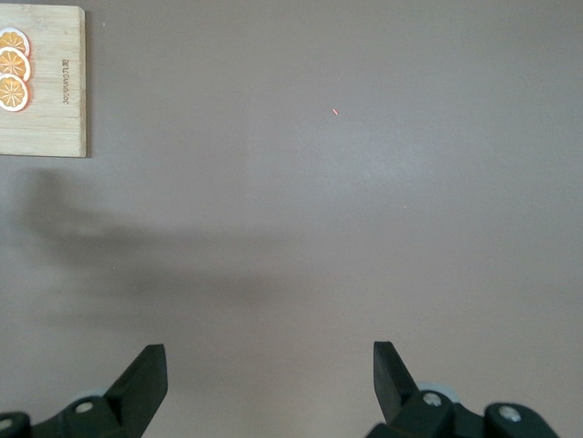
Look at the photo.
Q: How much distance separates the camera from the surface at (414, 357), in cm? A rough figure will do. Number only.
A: 61
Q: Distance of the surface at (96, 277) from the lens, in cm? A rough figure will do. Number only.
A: 61
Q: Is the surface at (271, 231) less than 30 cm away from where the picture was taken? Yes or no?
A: No.
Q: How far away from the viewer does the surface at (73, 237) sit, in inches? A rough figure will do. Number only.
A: 24
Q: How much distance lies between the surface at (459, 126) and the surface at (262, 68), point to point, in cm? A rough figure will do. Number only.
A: 33
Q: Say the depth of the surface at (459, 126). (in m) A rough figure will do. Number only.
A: 0.57
